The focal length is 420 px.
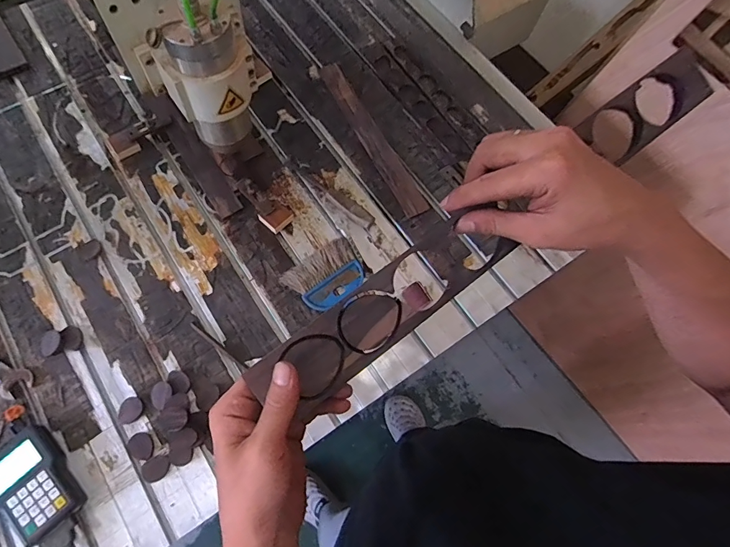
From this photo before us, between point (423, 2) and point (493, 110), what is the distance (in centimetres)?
35.8

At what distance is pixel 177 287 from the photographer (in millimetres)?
743

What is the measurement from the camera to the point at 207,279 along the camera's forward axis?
2.473ft

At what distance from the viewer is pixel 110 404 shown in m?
0.661

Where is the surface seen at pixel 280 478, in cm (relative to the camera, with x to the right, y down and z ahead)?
(-5.4, 12.8, 25.7)

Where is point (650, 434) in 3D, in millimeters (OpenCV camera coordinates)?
(884, 505, 1405)

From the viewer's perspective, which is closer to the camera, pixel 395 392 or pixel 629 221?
pixel 629 221

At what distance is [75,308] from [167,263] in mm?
176

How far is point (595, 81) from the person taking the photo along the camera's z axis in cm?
105.2

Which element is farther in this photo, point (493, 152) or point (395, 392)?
point (395, 392)

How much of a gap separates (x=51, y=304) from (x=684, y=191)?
1392 millimetres

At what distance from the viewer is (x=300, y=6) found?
39.76 inches

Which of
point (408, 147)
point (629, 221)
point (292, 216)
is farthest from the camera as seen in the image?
point (408, 147)

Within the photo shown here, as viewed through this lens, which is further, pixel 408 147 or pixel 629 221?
pixel 408 147

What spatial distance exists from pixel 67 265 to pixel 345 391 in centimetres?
69.3

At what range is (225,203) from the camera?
2.640ft

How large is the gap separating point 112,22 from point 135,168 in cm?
32.9

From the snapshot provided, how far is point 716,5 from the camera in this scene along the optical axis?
970 millimetres

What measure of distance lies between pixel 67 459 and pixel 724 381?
0.835 m

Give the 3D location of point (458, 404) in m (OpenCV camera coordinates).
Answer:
(0.312, 0.446, 1.469)

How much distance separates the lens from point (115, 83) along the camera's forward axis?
88.0cm

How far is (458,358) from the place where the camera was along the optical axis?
1516 mm

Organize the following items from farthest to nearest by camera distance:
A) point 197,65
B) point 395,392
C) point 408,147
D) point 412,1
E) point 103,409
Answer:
point 395,392, point 412,1, point 408,147, point 103,409, point 197,65
